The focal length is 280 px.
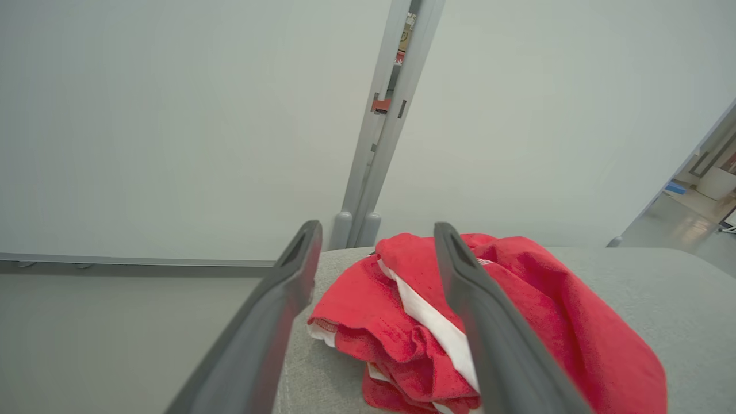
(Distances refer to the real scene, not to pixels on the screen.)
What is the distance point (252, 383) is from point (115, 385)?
2.051ft

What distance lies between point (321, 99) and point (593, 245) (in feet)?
3.477

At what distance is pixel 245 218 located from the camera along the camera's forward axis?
59.5cm

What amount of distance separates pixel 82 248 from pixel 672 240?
324.0cm

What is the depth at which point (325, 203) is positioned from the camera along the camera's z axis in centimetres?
62.3

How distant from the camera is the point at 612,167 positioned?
2.553 feet

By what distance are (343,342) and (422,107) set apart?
1.564 ft

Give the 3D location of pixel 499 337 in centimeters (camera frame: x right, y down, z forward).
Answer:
(3.0, 3.0, 6.3)

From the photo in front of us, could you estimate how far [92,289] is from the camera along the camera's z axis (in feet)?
1.883

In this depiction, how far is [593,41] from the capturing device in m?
0.554

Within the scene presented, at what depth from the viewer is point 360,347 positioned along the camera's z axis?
18.9cm

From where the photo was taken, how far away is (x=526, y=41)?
525 mm

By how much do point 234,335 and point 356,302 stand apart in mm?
157

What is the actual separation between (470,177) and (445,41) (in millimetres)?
310

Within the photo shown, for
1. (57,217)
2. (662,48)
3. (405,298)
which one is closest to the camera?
(405,298)

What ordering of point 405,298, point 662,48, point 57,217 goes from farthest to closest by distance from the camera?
point 662,48, point 57,217, point 405,298

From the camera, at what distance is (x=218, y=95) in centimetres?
45.5

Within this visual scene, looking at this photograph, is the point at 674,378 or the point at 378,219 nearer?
the point at 674,378

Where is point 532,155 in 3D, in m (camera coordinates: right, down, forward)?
(0.403, -0.122, 0.683)

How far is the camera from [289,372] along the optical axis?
244 millimetres

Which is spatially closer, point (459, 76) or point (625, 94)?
point (459, 76)

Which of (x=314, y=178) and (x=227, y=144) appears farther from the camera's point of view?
(x=314, y=178)

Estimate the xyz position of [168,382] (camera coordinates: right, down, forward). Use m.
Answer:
(-0.349, 0.311, 0.478)
